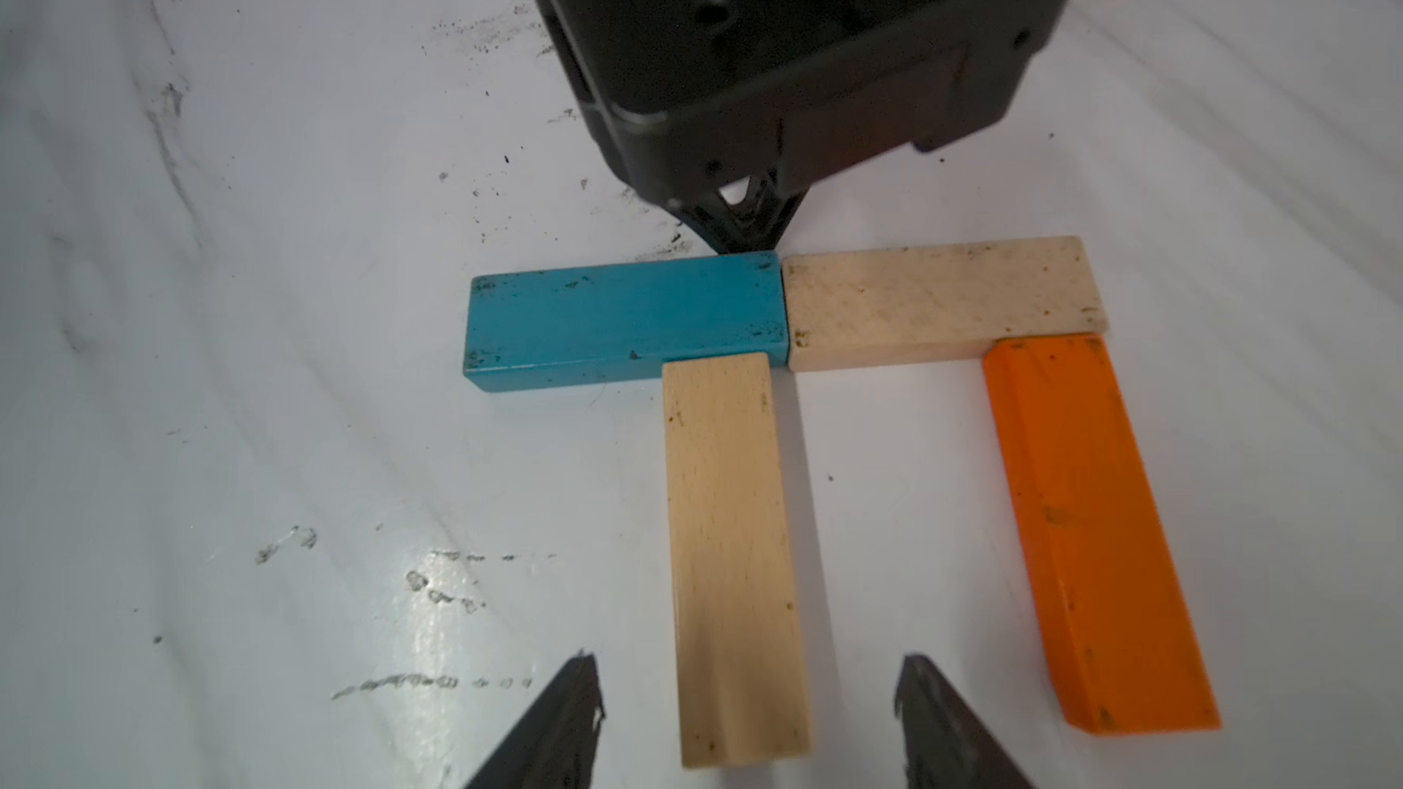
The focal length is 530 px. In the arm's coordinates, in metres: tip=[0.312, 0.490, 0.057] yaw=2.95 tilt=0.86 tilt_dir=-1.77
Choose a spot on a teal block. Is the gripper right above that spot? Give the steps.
Teal block: pixel (620, 320)
Where the gripper would land: (744, 679)
Error right in the picture ≈ -0.035 m
Error up in the picture ≈ 0.083 m
Picture right, in the arm's axes = (cos(yaw), sin(yaw)) = (cos(2.95), sin(2.95)) = (-0.982, 0.190)
Picture up, in the arm's axes = (-sin(yaw), cos(yaw)) = (-0.190, -0.982)
Move = error right * picture right + error up * picture up = -0.035 * (-0.982, 0.190) + 0.083 * (-0.190, -0.982) = (0.019, -0.088) m
Target = tip + move = (0.312, 0.490) + (0.019, -0.088) = (0.331, 0.402) m
Distance to move = sqrt(0.019^2 + (-0.088)^2) = 0.090 m
Lined up (within 0.02 m)? 0.090 >= 0.02, so no
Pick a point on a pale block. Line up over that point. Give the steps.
Pale block: pixel (736, 558)
Where the gripper would land: (744, 679)
Error right in the picture ≈ -0.002 m
Error up in the picture ≈ 0.024 m
Picture right, in the arm's axes = (cos(yaw), sin(yaw)) = (cos(2.95), sin(2.95)) = (-0.982, 0.190)
Picture up, in the arm's axes = (-sin(yaw), cos(yaw)) = (-0.190, -0.982)
Move = error right * picture right + error up * picture up = -0.002 * (-0.982, 0.190) + 0.024 * (-0.190, -0.982) = (-0.003, -0.024) m
Target = tip + move = (0.312, 0.490) + (-0.003, -0.024) = (0.309, 0.466) m
Distance to move = sqrt((-0.003)^2 + (-0.024)^2) = 0.024 m
Lined up already (within 0.02 m)? 0.024 >= 0.02, so no
